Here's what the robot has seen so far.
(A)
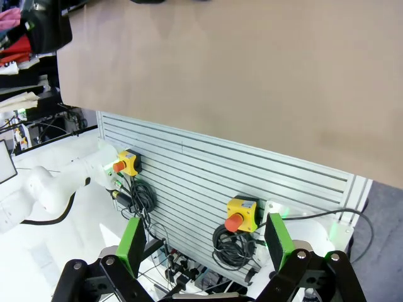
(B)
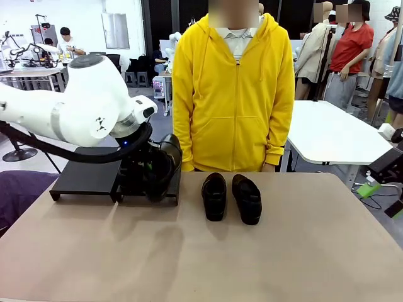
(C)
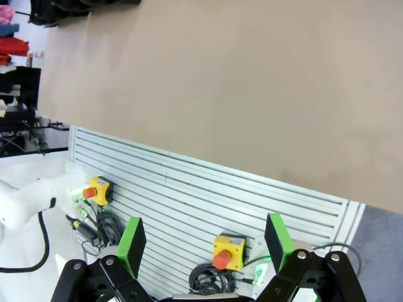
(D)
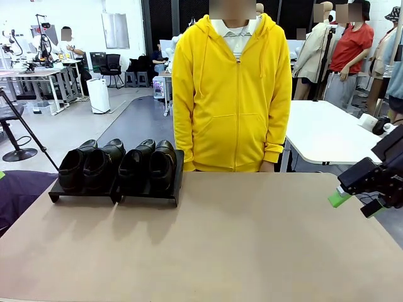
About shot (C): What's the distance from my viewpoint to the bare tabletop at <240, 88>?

The bare tabletop at <240, 88> lies at roughly 39.3 centimeters from the camera.

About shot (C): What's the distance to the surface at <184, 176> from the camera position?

Seen from the camera, the surface at <184, 176> lies at a depth of 62.9 centimeters.

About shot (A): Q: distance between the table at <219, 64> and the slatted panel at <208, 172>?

Measured in 3D, the distance from the table at <219, 64> to the slatted panel at <208, 172> is 36.4 centimeters.

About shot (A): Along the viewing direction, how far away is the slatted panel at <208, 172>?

The depth of the slatted panel at <208, 172> is 67.6 centimeters.

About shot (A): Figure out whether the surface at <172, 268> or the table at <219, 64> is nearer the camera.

In the comparison between the table at <219, 64> and the surface at <172, 268>, the closer to the camera is the table at <219, 64>.

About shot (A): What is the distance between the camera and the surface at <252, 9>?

The image puts the surface at <252, 9> at a depth of 30.9 centimeters.

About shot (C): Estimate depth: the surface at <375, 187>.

The distance between the lens and the surface at <375, 187> is 30.5 centimeters.

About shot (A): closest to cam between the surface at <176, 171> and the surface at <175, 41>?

Weighing the surface at <176, 171> against the surface at <175, 41> for camera distance, the nearer is the surface at <175, 41>.

